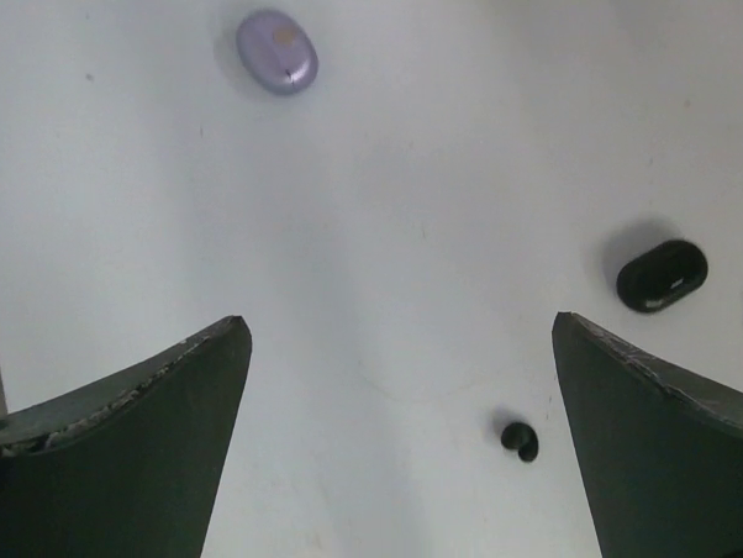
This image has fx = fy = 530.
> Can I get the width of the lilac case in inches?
Close to 2.5 inches.
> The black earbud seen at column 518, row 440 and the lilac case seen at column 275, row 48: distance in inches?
Around 12.3 inches, point to point.
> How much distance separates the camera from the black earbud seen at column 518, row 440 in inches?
13.8 inches.
